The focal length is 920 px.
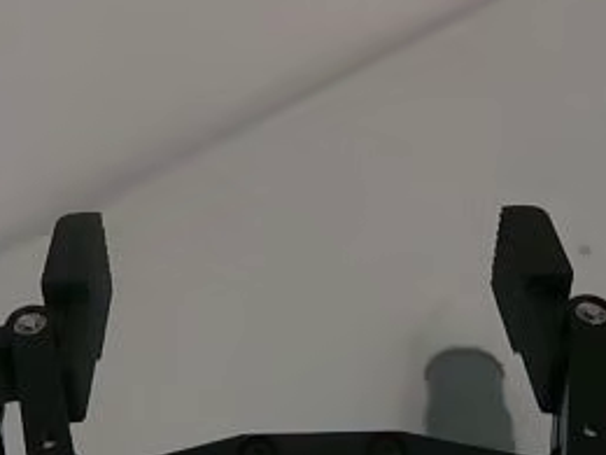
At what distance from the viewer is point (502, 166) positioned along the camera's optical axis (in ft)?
1.249

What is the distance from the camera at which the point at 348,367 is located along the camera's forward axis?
1.020 feet

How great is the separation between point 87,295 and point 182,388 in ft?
0.540

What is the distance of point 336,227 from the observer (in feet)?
1.195

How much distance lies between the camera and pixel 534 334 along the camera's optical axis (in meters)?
0.154

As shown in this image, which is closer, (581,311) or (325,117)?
(581,311)

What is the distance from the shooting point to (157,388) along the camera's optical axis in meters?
0.312

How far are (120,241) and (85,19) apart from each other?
3.51 inches

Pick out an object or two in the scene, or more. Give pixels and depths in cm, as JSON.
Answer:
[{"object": "short pipe", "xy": [464, 390], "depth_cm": 29.2}]

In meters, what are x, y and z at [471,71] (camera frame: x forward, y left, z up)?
(0.433, -0.080, 0.074)

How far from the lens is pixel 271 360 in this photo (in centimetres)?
31.6

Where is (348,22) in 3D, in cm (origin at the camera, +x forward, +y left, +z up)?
(43.1, -2.2, 9.8)

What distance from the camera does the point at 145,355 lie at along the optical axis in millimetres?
324

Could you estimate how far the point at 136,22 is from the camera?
36.4 centimetres

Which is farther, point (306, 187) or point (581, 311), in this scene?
point (306, 187)

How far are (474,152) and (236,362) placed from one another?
14.2 centimetres

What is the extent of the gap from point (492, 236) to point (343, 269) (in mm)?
58

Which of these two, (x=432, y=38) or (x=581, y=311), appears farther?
(x=432, y=38)
